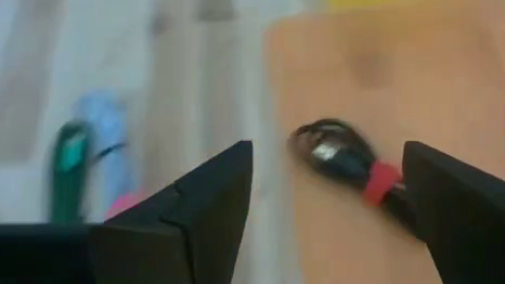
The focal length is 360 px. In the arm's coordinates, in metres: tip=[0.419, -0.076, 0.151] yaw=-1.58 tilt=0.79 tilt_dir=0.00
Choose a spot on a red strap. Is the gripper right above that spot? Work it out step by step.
Red strap: pixel (385, 176)
Spot straight below the gripper: (313, 214)
Offset right in the picture ≈ 0.048 m
Offset up in the picture ≈ 0.021 m
Picture right, in the arm's axes = (cos(yaw), sin(yaw)) = (cos(-1.58), sin(-1.58)) = (-0.009, -1.000)
Picture up, in the arm's axes = (-sin(yaw), cos(yaw)) = (1.000, -0.009)
Move = offset right × picture right + offset up × picture up = 0.048 × (-0.009, -1.000) + 0.021 × (1.000, -0.009) = (0.021, -0.048) m
Target = tip + move = (0.419, -0.076) + (0.021, -0.048) = (0.440, -0.124) m
Distance to move = √(0.021² + (-0.048)²) = 0.052 m
Lined up (within 0.02 m)? 0.052 ≥ 0.02, so no
